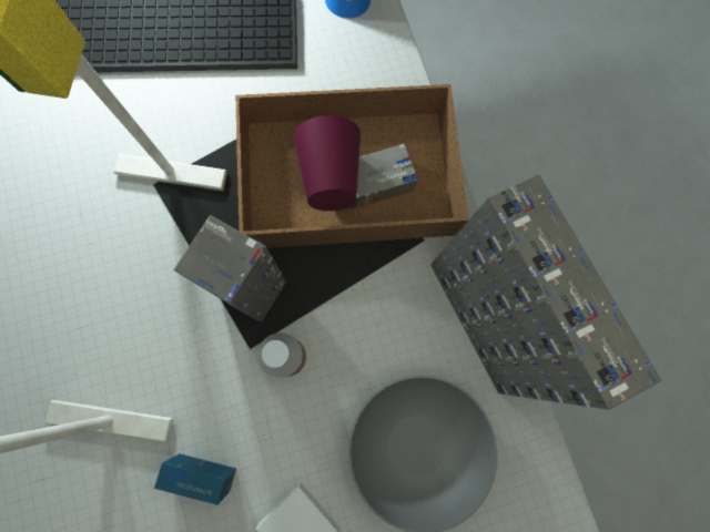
Of the keyboard at <185, 34> and the bowl at <423, 454>, which sits deeper in the scene?
Answer: The keyboard.
The bottle at <281, 355> or the spot at <470, 114>: which one is farther away from the camera?
Answer: The spot at <470, 114>.
Need depth of the spot at <467, 474> from the camera. (Unit: inches) Roughly is fine. Don't use digits.
Answer: Twenty-five inches.
Depth estimate for the cup at <328, 161>, please. (Unit: inches) Roughly is fine. Don't use digits.
Answer: Twenty-four inches.
Which lies at the greater depth: the spot at <3, 143> or the spot at <488, 349>?
Answer: The spot at <3, 143>.
